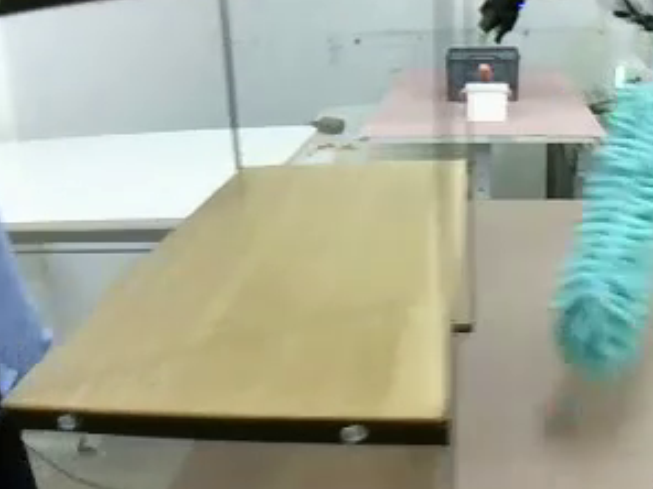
<question>What's the camera depth reading for the spot at pixel (x=621, y=318)?</question>
<answer>Approximately 534 mm.</answer>
<question>distance from camera to the spot at pixel (x=219, y=227)?</question>
<answer>I'd estimate 546 mm.</answer>
<question>Distance from the spot at pixel (x=621, y=318) to the spot at pixel (x=488, y=131)?</question>
<answer>About 1365 mm apart.</answer>
<question>Work out how far the spot at pixel (x=409, y=47) is from the camera's viewpoint.</question>
<answer>Close to 3527 mm.</answer>
<question>what is distance of the spot at pixel (x=387, y=432) to the camera</question>
<answer>Roughly 309 mm from the viewpoint.</answer>
<question>Estimate the camera's range to the spot at pixel (x=301, y=377).</question>
<answer>Roughly 346 mm from the viewpoint.</answer>
<question>depth check: the spot at pixel (x=488, y=131) vs the spot at pixel (x=365, y=208), which is farther</question>
<answer>The spot at pixel (x=488, y=131) is deeper.</answer>
